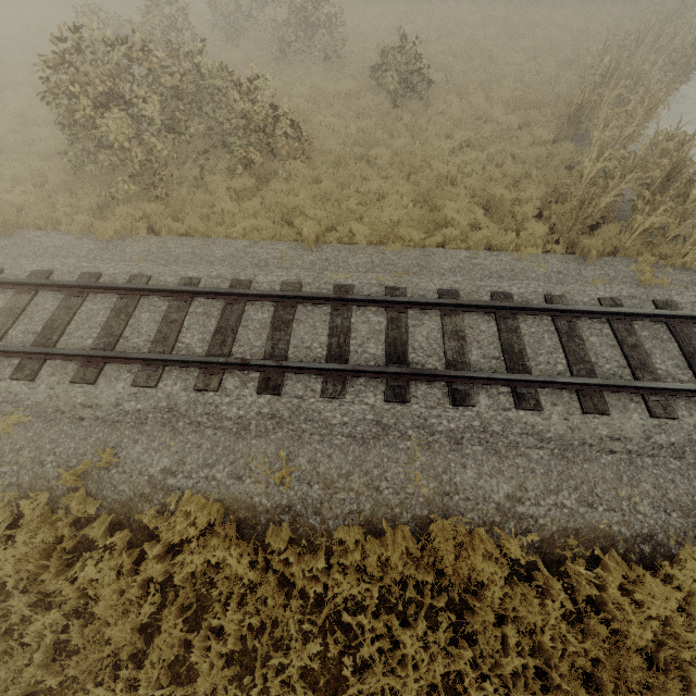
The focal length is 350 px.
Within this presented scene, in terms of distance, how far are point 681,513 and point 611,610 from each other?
66.7 inches

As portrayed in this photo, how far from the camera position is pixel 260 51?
15.7 meters

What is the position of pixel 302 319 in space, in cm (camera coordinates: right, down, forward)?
(-84, -54, 652)

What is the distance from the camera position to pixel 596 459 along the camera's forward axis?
17.1ft

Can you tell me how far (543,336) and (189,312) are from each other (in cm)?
657

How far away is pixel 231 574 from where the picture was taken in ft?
15.2

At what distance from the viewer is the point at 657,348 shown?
617 centimetres

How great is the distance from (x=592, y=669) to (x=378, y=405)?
13.3ft

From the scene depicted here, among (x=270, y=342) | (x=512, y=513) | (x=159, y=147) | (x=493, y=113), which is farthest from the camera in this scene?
(x=493, y=113)

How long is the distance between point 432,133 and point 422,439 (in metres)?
10.4

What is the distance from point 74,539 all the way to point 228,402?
9.10ft

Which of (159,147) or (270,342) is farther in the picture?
(159,147)

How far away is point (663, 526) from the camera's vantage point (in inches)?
188

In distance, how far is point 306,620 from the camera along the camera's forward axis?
4477 mm

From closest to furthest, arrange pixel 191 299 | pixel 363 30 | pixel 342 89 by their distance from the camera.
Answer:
pixel 191 299, pixel 342 89, pixel 363 30

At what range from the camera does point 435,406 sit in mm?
5539

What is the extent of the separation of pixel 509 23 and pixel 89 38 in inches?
744

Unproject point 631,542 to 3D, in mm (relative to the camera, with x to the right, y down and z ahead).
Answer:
(3908, 2678, 4801)

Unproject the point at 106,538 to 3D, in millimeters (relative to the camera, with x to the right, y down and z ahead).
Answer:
(-3466, 2734, 4984)

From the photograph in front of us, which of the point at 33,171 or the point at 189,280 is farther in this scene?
the point at 33,171

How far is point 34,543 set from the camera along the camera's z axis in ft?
15.7

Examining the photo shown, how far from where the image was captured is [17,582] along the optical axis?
4.70 m

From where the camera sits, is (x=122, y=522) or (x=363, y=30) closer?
(x=122, y=522)
